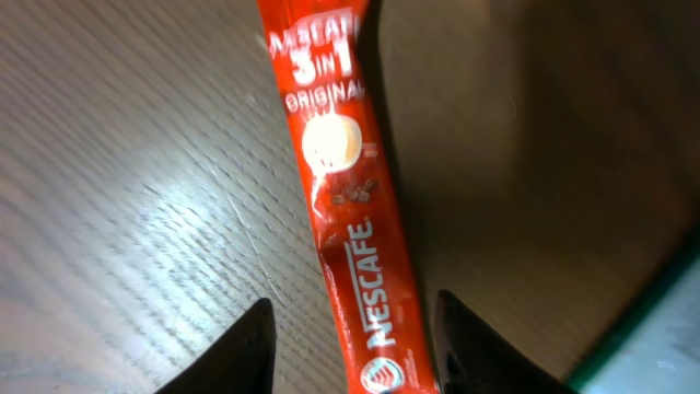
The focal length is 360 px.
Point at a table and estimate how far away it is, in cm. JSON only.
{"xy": [130, 164], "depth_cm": 12.1}
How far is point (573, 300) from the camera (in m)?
0.129
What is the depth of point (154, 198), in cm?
12.3
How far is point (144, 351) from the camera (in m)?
0.133
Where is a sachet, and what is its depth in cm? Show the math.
Location: (345, 219)
Opposite edges: (308, 204), (393, 188)
Size in the image = √((393 - 308)² + (204 - 188)²) = 86 px
Real size ≈ 2.6 cm
Depth = focal length · real size / size in the image = 360 · 2.6 / 86 = 10.9 cm
